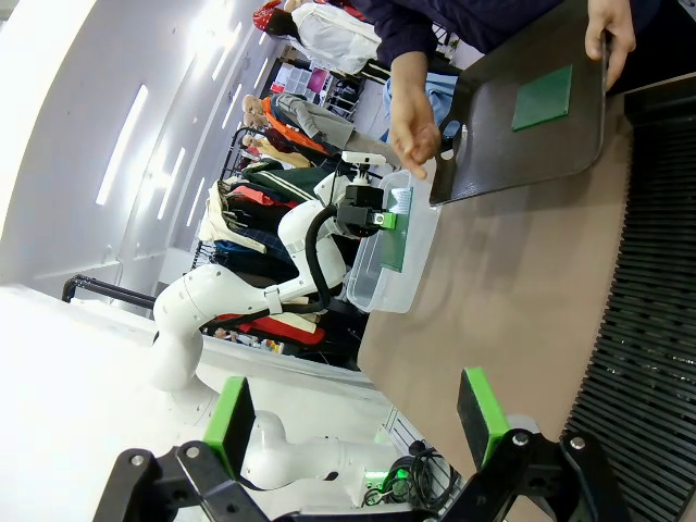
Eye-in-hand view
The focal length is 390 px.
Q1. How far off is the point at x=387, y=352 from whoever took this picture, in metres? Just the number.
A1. 0.912

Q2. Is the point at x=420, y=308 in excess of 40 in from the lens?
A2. No

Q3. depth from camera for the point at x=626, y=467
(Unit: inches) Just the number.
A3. 10.6

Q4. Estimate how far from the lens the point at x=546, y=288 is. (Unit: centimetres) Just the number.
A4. 49.0

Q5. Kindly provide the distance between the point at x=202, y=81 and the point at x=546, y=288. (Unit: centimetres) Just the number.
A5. 553.2

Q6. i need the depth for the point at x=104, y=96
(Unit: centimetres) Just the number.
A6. 224.4

